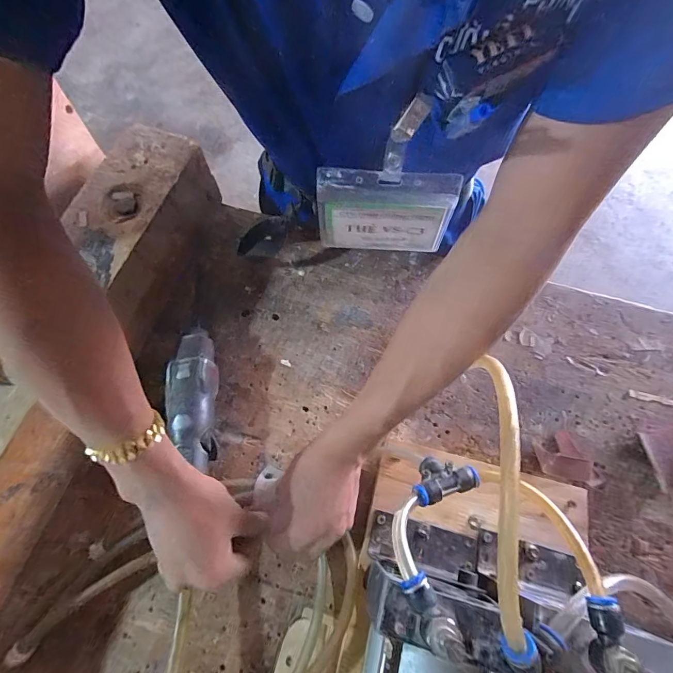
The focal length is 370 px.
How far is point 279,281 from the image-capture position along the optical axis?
509mm

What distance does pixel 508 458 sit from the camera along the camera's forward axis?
0.699ft

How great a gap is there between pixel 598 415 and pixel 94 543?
22.01 inches

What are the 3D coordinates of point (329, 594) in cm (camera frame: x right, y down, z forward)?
(-0.7, 24.8, 36.0)

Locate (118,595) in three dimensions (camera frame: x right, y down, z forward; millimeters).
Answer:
(-209, 248, 358)

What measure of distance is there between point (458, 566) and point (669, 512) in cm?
24.4

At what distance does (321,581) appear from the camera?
354 mm

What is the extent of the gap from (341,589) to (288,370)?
0.232m

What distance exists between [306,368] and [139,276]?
0.217 meters

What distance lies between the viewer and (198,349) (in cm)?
42.1

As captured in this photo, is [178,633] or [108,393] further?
[178,633]

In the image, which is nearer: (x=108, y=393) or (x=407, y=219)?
(x=108, y=393)

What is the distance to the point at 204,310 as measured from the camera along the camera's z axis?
0.478 metres

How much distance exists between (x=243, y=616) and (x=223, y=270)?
0.391 meters

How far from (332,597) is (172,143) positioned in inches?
21.49

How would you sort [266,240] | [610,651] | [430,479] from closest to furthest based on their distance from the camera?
[610,651] < [430,479] < [266,240]

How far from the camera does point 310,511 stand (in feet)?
1.073

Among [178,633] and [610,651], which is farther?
[178,633]

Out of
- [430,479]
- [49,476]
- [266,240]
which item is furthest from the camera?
[266,240]

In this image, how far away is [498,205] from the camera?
254 millimetres

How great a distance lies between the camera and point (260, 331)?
47.9 centimetres

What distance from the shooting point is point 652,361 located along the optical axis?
46.8 cm

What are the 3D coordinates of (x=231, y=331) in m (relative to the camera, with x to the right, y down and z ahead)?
(-0.133, -0.007, 0.476)
